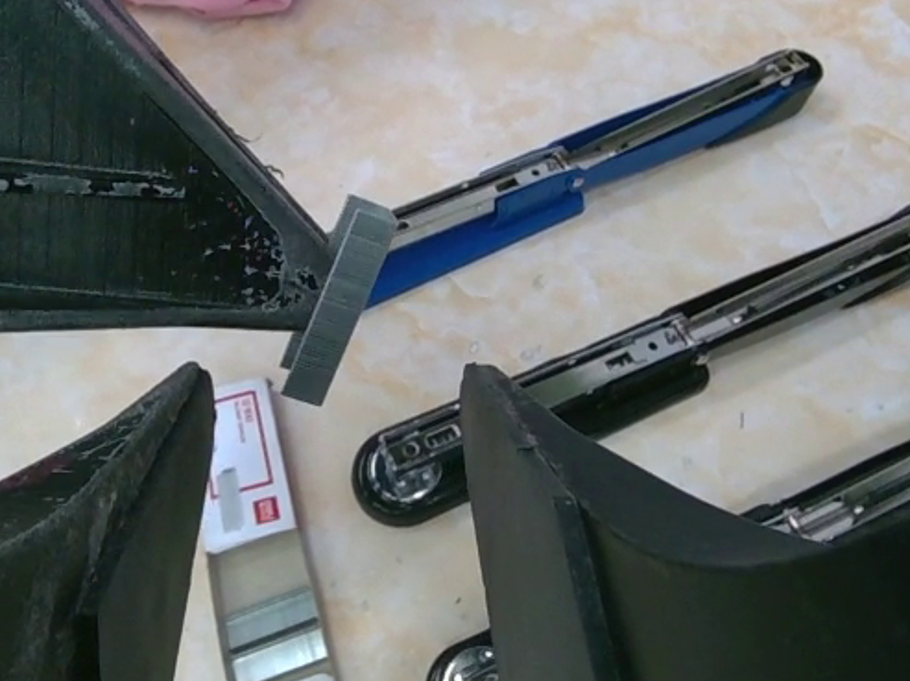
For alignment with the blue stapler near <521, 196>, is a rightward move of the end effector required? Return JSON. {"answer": true}
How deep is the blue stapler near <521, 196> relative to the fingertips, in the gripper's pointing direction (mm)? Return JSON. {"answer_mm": 191}
